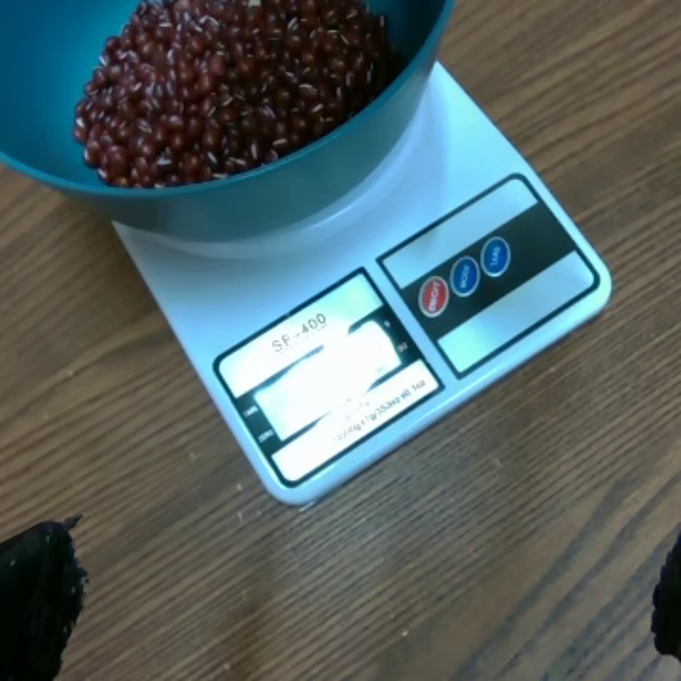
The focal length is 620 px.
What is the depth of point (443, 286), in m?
0.23
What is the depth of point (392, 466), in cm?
23.3
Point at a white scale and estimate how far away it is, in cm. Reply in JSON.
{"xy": [354, 318], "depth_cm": 23.1}
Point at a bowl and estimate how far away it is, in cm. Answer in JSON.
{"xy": [10, 50], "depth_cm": 21.2}
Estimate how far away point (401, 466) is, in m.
0.23
